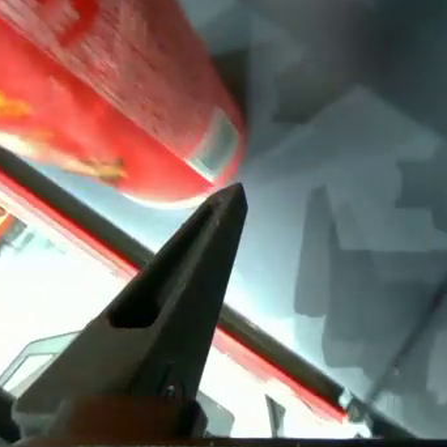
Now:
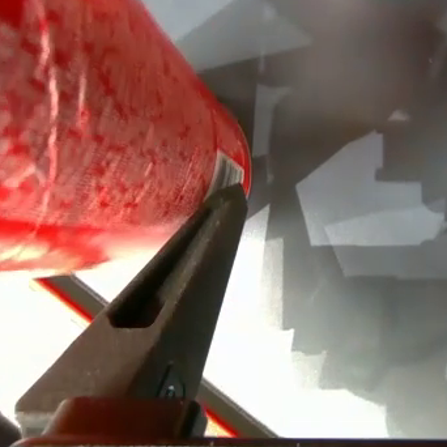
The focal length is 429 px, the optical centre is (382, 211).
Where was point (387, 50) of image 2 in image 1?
[309, 12]
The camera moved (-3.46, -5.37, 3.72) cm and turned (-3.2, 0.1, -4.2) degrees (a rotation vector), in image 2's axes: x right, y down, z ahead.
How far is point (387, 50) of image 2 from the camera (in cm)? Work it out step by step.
Match in image 1: (309, 12)
Lens distortion: small
Without the rotation = (309, 12) rotated by (3.2, -0.1, 4.2) degrees = (322, -23)
Shift in y = -23 − 50 = -73 px
Pixels from centre = -23 − 211 = -234 px
Depth = (focal length × move down − pixels from centre × move ahead) / shift = (429 × (-5.37) − (-234) × 3.72) / (-73) = (-2303.73 − (-870.48)) / (-73) = -1433.25 / (-73) = 19.6 cm
